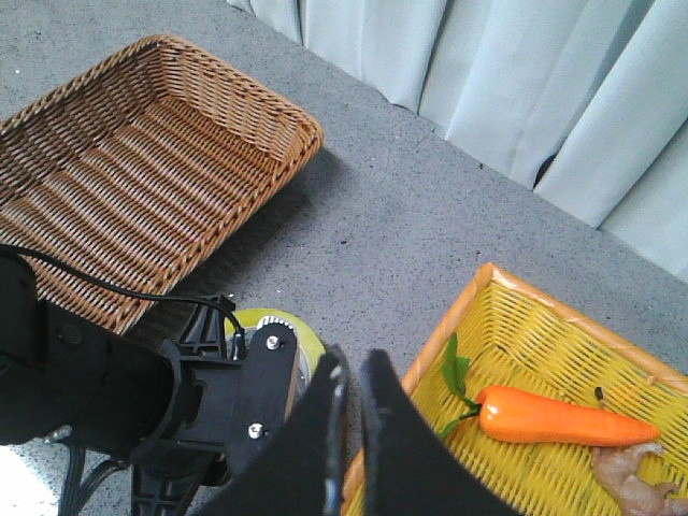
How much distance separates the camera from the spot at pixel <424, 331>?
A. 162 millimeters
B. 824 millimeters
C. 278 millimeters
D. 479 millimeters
D. 479 millimeters
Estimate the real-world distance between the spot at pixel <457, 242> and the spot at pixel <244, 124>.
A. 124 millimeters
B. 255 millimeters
B. 255 millimeters
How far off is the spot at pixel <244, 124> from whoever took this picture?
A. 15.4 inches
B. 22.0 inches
B. 22.0 inches
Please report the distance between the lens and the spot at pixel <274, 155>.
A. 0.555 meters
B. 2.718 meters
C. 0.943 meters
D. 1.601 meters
A. 0.555 meters
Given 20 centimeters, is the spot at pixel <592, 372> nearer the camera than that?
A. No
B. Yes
A. No
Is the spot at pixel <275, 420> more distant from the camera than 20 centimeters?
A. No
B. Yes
B. Yes
